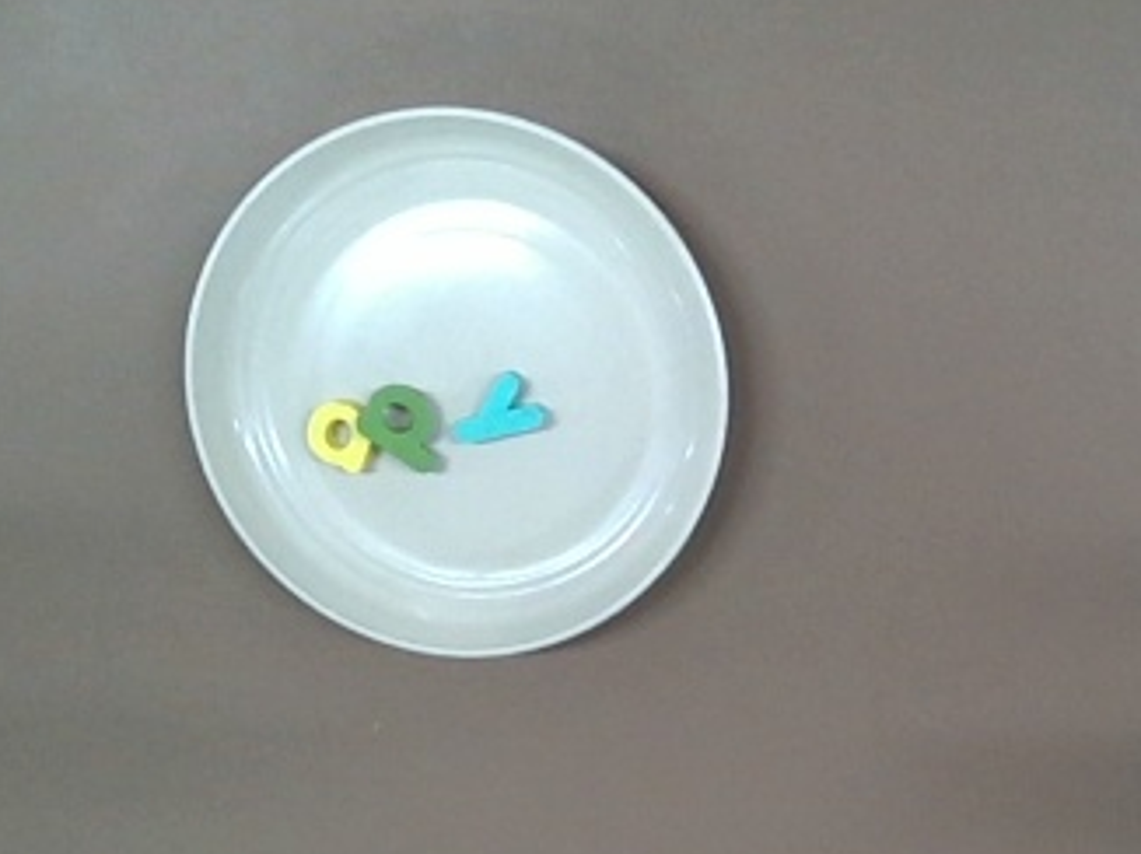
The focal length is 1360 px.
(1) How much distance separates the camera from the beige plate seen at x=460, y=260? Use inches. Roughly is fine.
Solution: The estimated depth of the beige plate seen at x=460, y=260 from the camera is 20 inches.
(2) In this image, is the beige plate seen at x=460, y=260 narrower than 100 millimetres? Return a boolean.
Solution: False
